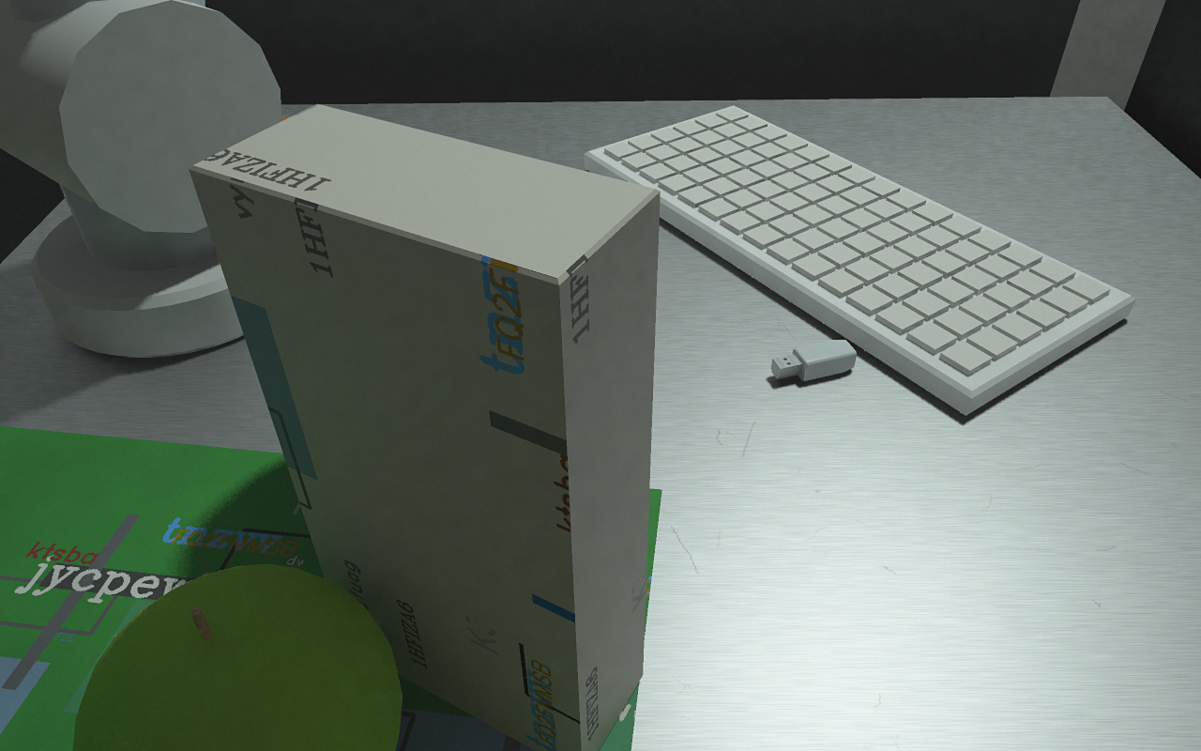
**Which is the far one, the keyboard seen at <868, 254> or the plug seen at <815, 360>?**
The keyboard

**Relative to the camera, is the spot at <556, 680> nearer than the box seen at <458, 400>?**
No

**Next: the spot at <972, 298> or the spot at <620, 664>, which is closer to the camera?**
The spot at <620, 664>

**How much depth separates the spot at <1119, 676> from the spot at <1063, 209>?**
Around 24.3 cm

